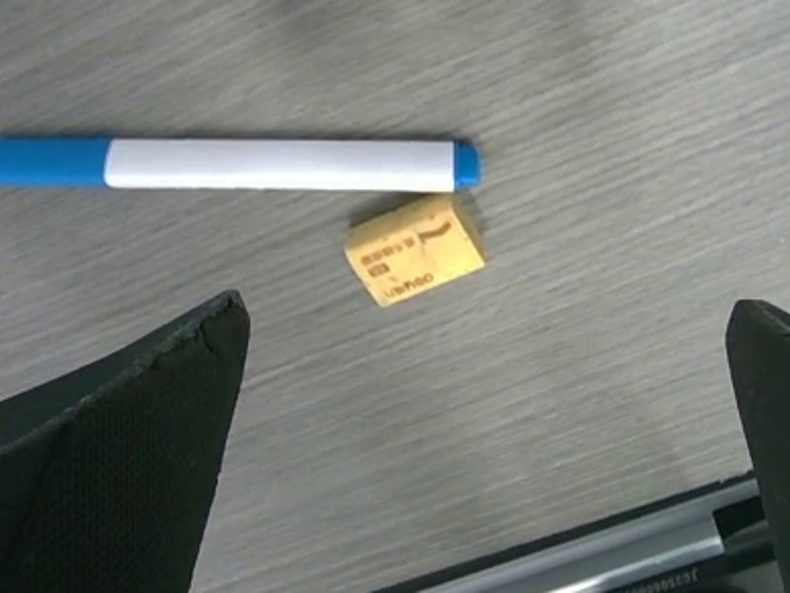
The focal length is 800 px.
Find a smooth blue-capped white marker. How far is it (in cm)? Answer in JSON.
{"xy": [15, 162], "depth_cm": 19.4}
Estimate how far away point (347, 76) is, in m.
0.199
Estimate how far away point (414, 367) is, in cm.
25.3
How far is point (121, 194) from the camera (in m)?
0.211
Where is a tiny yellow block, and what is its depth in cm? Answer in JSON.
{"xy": [422, 243], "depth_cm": 21.1}
